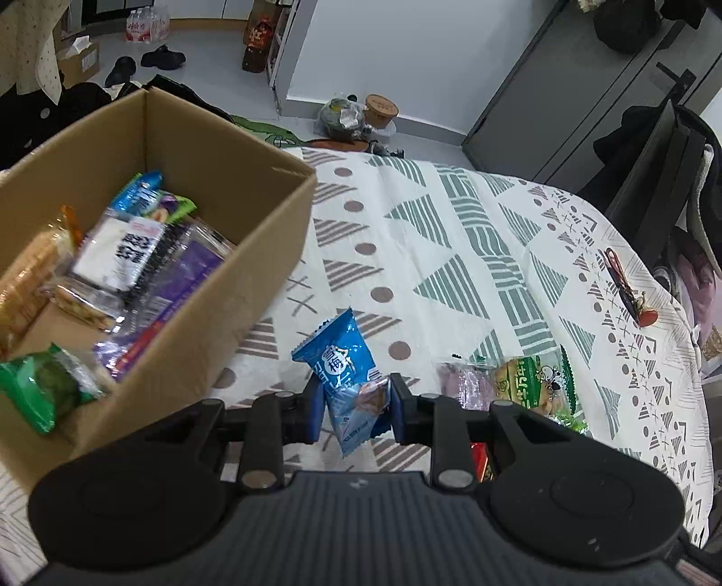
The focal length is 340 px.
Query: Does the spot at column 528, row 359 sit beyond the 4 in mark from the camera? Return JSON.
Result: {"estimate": true}
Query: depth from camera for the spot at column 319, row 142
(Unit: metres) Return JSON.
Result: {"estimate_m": 1.089}
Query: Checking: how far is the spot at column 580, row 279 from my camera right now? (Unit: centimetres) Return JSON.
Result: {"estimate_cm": 37.7}
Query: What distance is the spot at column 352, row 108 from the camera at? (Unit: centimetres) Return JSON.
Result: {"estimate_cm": 104.5}
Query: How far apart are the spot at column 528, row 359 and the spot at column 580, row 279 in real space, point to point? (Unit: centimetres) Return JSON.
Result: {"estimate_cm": 22.8}
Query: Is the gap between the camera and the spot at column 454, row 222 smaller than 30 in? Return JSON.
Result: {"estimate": true}
